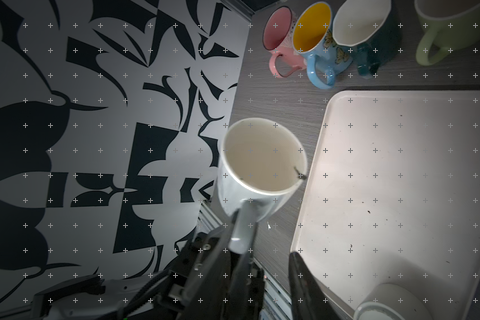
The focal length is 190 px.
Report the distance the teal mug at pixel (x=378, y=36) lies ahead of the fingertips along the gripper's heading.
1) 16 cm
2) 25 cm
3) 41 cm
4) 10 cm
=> 2
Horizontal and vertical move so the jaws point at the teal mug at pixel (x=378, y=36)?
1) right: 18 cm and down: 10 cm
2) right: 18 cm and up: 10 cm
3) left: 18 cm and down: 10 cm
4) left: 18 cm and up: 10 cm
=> 2
